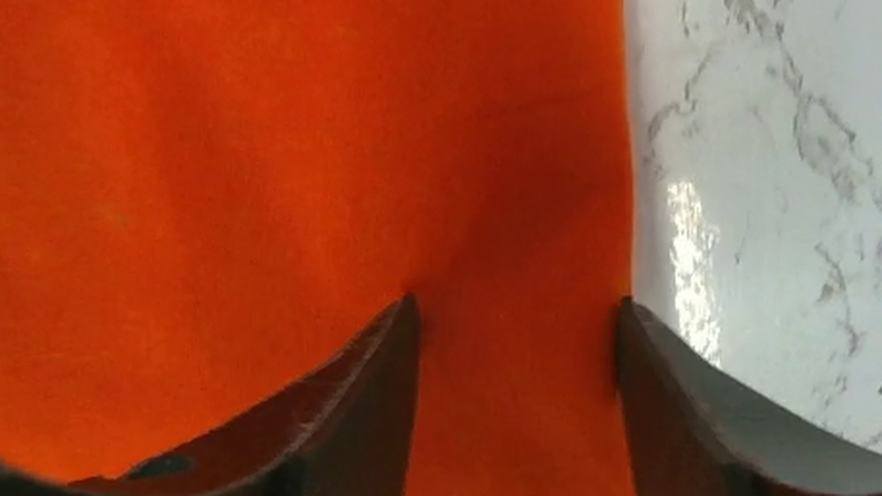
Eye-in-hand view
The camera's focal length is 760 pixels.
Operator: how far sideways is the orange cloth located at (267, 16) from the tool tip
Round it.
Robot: Left: 2 in.
